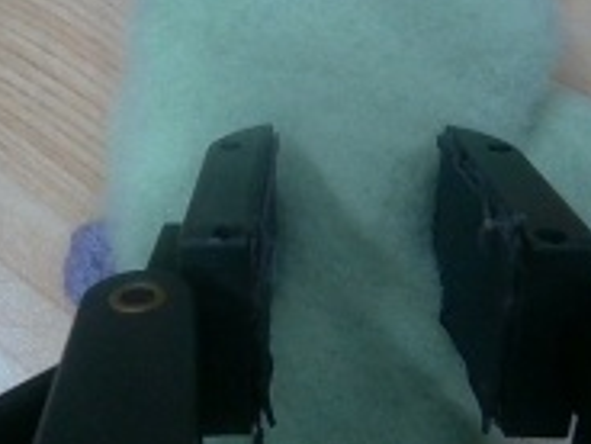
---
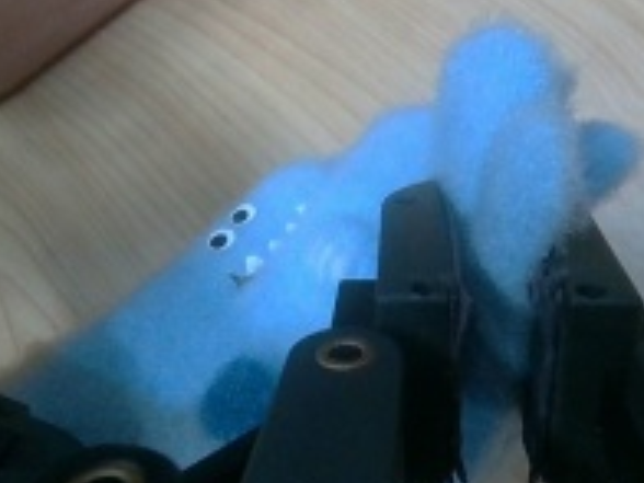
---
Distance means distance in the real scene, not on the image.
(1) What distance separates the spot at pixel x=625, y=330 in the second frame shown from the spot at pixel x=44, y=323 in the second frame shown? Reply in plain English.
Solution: Taking depth into account, the spot at pixel x=625, y=330 in the second frame shown and the spot at pixel x=44, y=323 in the second frame shown are 0.200 m apart.
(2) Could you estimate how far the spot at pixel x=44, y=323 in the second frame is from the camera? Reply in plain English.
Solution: The spot at pixel x=44, y=323 in the second frame appears at a camera distance of 0.234 m.
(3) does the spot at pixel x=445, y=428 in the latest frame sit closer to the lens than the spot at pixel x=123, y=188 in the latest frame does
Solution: Yep
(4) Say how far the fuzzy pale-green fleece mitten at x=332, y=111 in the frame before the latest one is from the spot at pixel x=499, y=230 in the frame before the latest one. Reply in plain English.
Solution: The fuzzy pale-green fleece mitten at x=332, y=111 in the frame before the latest one and the spot at pixel x=499, y=230 in the frame before the latest one sit about 0.031 m from each other.
